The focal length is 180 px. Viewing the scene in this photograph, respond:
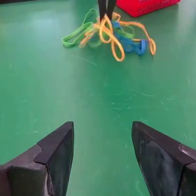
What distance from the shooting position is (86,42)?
32.6 centimetres

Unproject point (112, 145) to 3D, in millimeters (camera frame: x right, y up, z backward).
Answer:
(17, -56, -209)

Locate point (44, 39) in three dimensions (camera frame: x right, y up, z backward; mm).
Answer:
(-107, 118, -349)

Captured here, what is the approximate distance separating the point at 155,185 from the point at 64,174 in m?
0.041

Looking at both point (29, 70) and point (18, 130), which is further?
point (29, 70)

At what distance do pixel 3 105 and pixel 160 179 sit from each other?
0.244m

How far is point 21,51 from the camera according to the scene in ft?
1.077

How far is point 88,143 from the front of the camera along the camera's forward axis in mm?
211

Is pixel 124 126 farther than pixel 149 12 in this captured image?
No

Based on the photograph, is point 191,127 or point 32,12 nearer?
point 191,127

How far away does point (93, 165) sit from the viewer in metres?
0.195

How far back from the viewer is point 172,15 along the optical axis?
384mm

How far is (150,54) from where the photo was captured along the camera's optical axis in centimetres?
30.8

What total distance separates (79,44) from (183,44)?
185 mm

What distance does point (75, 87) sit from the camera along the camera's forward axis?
266mm

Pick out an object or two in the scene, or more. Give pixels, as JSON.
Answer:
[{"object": "red basket", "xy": [145, 5]}]

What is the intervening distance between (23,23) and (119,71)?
0.871 ft

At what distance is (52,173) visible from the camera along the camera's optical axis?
6.2 cm
